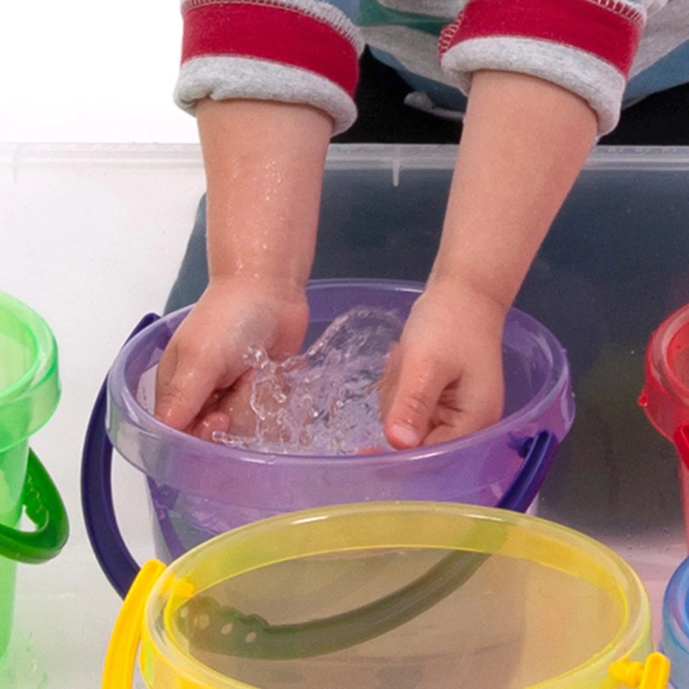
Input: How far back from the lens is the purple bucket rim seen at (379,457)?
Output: 59.9 cm.
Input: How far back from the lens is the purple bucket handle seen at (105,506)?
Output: 67.3 cm.
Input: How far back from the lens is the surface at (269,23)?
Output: 72.1 cm.
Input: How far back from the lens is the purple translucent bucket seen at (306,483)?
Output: 60.4 cm.
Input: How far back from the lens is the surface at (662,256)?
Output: 79.8 cm.
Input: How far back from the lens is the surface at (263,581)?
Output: 56.6 cm.
